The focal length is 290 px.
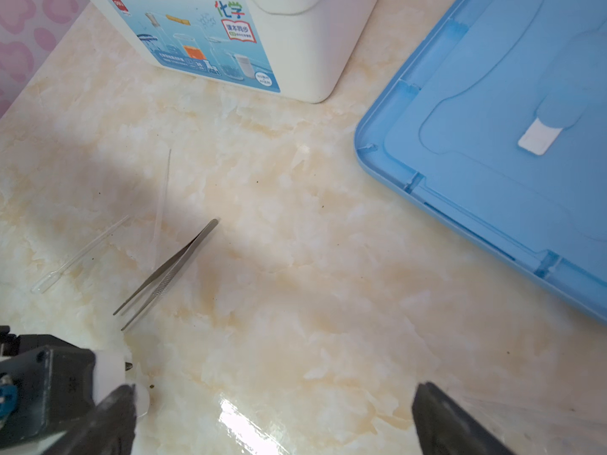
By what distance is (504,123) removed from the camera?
25.7cm

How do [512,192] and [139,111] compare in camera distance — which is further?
[139,111]

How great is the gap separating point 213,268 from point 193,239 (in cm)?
3.8

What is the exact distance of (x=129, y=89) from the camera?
380 millimetres

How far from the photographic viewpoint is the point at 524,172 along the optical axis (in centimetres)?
24.2

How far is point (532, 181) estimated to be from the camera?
9.40 inches

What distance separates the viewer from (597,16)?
27.2cm

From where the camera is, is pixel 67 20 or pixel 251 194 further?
pixel 67 20

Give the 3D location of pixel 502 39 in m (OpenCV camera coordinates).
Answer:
(0.175, -0.158, 0.282)

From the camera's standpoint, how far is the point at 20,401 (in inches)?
4.10

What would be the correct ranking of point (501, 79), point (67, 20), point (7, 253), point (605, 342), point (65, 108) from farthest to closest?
point (67, 20) > point (65, 108) > point (7, 253) > point (501, 79) > point (605, 342)

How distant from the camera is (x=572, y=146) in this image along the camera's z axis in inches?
9.52

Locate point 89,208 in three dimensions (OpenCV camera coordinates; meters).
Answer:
(-0.267, -0.022, 0.328)

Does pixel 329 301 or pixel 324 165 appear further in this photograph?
pixel 324 165

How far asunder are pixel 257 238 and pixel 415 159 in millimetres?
156

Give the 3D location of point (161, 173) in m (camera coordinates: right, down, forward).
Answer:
(-0.169, -0.059, 0.322)

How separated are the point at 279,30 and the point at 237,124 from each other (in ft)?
0.380

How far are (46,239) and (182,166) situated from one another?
0.200 meters

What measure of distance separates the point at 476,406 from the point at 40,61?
2.657 feet

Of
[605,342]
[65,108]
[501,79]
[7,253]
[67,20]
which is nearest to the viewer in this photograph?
[605,342]

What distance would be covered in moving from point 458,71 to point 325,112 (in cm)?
12.2

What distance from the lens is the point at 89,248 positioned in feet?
1.013

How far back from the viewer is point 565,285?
21.2 cm
